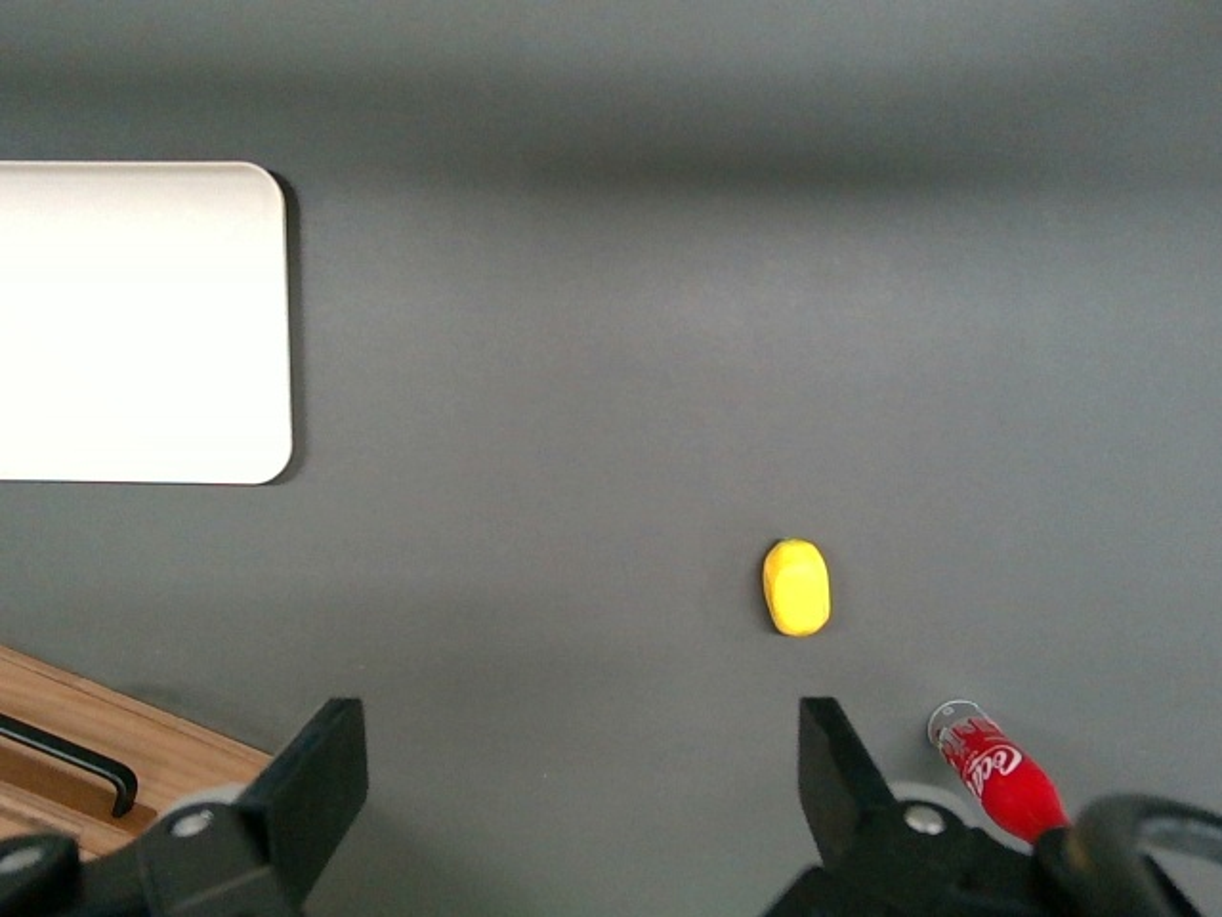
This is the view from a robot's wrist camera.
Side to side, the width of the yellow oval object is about 0.052 metres.
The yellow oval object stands 0.042 metres high.
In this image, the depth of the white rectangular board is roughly 0.618 metres.
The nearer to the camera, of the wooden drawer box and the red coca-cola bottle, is the red coca-cola bottle.
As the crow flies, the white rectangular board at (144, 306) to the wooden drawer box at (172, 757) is 0.378 metres.
